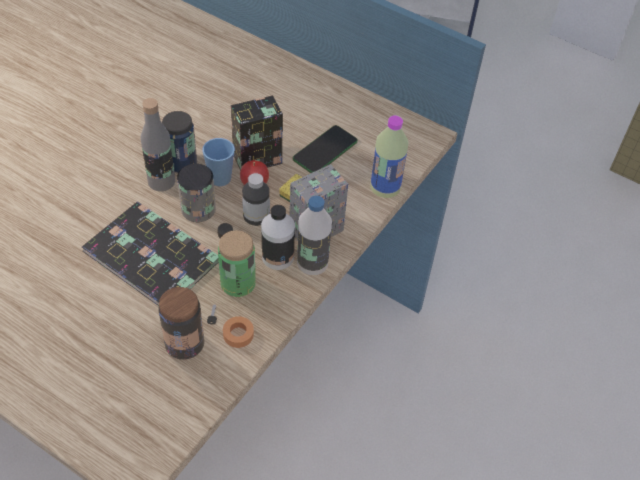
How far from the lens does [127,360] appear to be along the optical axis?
63.84 inches

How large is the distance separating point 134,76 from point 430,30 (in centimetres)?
73.1

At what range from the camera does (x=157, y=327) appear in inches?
65.72

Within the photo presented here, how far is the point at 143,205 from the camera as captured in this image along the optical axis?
183.9cm

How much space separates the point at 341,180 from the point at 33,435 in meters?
0.743

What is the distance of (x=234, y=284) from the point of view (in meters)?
1.681

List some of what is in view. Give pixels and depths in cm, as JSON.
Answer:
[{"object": "bottle", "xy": [389, 159], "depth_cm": 180.7}]

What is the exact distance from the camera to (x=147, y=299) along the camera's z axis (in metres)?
1.708

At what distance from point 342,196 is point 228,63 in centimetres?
60.9

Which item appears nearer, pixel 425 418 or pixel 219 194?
pixel 219 194

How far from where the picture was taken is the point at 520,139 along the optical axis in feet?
10.224

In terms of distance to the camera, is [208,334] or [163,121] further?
[163,121]

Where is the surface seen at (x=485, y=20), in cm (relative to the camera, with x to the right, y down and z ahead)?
(67.6, -89.6, 353.7)

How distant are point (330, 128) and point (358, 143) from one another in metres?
0.076

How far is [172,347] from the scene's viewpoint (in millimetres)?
1594

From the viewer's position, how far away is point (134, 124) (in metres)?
2.008

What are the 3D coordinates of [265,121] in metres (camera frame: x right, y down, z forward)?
(-0.115, -0.250, 1.827)

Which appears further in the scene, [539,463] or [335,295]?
[335,295]
